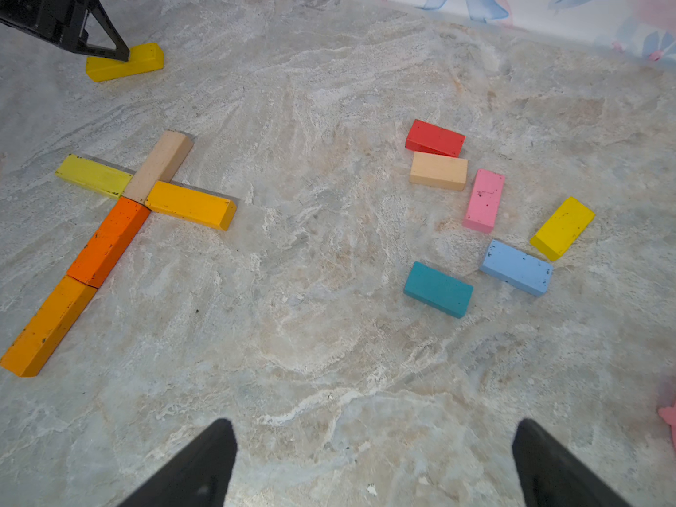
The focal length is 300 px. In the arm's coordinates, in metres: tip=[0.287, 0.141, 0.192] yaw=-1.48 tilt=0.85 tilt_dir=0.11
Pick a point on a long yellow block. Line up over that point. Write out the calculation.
Long yellow block: pixel (172, 200)
Going straight down, the gripper lands at: (382, 410)
Offset right in the image ≈ -0.225 m
Offset up in the image ≈ 0.188 m
Image right, in the arm's axes = (cos(yaw), sin(yaw)) = (cos(-1.48), sin(-1.48)) = (0.091, -0.996)
Image up, in the arm's axes = (-sin(yaw), cos(yaw)) = (0.996, 0.091)
Move = offset right * image right + offset up * image up = -0.225 * (0.091, -0.996) + 0.188 * (0.996, 0.091) = (0.167, 0.241) m
Target = tip + move = (0.287, 0.141) + (0.167, 0.241) = (0.454, 0.382) m
Distance to move = sqrt(0.167^2 + 0.241^2) = 0.293 m
Lined up before the move (within 0.02 m)? 0.293 >= 0.02, so no
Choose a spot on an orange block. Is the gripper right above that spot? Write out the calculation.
Orange block: pixel (99, 257)
Going straight down, the gripper lands at: (382, 410)
Offset right in the image ≈ -0.286 m
Offset up in the image ≈ 0.127 m
Image right, in the arm's axes = (cos(yaw), sin(yaw)) = (cos(-1.48), sin(-1.48)) = (0.091, -0.996)
Image up, in the arm's axes = (-sin(yaw), cos(yaw)) = (0.996, 0.091)
Move = offset right * image right + offset up * image up = -0.286 * (0.091, -0.996) + 0.127 * (0.996, 0.091) = (0.100, 0.296) m
Target = tip + move = (0.287, 0.141) + (0.100, 0.296) = (0.387, 0.437) m
Distance to move = sqrt(0.100^2 + 0.296^2) = 0.312 m
Lined up (within 0.02 m)? 0.312 >= 0.02, so no
